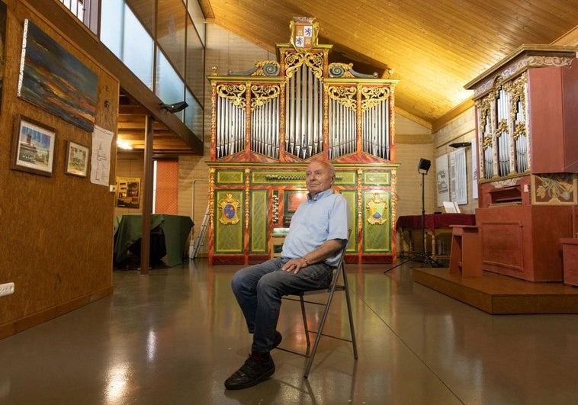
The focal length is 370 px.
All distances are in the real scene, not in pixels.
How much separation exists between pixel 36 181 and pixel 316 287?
2.17 metres

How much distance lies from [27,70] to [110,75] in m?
1.34

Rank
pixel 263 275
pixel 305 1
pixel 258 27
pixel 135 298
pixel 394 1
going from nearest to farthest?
pixel 263 275 → pixel 135 298 → pixel 394 1 → pixel 305 1 → pixel 258 27

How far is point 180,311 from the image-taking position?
126 inches

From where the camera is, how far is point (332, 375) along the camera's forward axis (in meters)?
1.82

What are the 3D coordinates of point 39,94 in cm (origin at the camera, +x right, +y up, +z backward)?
(-178, 77, -266)

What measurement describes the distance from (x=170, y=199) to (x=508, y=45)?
23.6 ft

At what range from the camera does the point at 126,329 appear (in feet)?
8.66

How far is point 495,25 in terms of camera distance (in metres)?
4.89

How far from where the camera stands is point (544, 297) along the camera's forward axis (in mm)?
3115

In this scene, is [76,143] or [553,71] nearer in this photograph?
[76,143]

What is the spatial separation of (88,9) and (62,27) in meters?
0.83

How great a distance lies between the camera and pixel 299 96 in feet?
24.3

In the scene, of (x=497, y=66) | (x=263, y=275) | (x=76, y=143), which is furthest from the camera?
(x=497, y=66)

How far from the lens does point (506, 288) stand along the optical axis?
336 cm

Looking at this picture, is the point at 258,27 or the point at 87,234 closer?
the point at 87,234

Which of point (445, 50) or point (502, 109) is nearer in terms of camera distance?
point (502, 109)

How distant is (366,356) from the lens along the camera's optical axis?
2094mm

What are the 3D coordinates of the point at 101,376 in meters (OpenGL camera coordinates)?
(-0.90, -0.84, -1.80)

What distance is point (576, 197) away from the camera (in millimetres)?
4008

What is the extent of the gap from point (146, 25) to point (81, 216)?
3.28m

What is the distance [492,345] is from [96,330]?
8.54ft

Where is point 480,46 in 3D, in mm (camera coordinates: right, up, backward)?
(2770, 2258, -5402)
